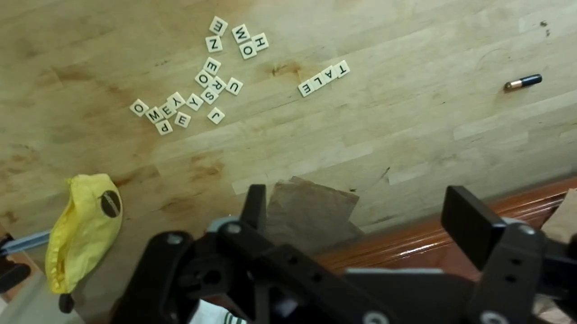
> What depth does the camera see the yellow banana-shaped pouch at?
Options: 27.3 centimeters | 47.6 centimeters
47.6 centimeters
> Would the yellow banana-shaped pouch go between two walls 20 centimeters apart?
Options: Yes | No
Yes
> What's the distance to the battery from the camera position?
Options: 49.8 centimeters | 78.4 centimeters
49.8 centimeters
> dist the battery at (523, 83) to the yellow banana-shaped pouch at (85, 229)?
Options: 148.7 centimeters | 14.2 centimeters | 68.0 centimeters | 31.1 centimeters
68.0 centimeters
